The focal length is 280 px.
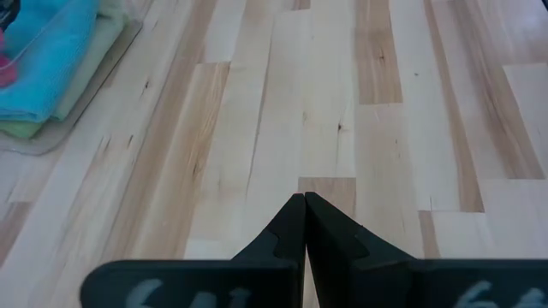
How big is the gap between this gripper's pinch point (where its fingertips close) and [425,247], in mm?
130

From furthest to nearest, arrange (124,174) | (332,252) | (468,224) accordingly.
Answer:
1. (124,174)
2. (468,224)
3. (332,252)

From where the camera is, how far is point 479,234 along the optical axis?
18.7 cm

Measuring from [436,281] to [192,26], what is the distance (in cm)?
41.1

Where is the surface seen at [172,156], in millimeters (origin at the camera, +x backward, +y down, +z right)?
(-271, -1, -102)

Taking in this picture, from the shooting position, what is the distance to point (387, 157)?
227 millimetres

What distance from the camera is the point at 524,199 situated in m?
0.192

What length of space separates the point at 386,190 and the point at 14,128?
15.58 inches

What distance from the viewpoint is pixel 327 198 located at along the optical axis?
0.723ft

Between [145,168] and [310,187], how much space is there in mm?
163

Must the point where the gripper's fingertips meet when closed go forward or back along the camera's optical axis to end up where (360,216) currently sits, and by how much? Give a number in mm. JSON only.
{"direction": "forward", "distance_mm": 99}

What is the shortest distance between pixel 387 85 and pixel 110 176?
0.284 m

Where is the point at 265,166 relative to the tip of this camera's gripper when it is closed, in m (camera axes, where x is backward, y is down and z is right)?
(-0.135, -0.011, -0.019)

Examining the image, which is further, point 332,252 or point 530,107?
point 530,107

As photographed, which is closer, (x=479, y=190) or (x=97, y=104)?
(x=479, y=190)

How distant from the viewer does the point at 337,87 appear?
10.72 inches

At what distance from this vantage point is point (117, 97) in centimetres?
32.9

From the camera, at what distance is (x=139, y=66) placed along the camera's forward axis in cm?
35.2

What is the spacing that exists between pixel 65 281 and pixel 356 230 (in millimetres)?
265

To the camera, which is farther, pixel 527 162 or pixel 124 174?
pixel 124 174

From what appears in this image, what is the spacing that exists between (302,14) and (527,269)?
35.9 cm

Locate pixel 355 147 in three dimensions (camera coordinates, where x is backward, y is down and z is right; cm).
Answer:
(-23.7, -0.8, 6.8)

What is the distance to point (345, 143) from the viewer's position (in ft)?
0.790

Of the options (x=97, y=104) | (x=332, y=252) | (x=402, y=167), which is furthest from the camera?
(x=97, y=104)

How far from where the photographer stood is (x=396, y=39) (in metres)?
0.288

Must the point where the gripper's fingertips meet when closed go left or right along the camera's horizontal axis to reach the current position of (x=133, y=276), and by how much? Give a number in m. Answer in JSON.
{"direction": "left", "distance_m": 0.029}

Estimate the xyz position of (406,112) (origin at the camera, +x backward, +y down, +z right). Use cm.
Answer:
(-24.4, -4.0, 11.5)
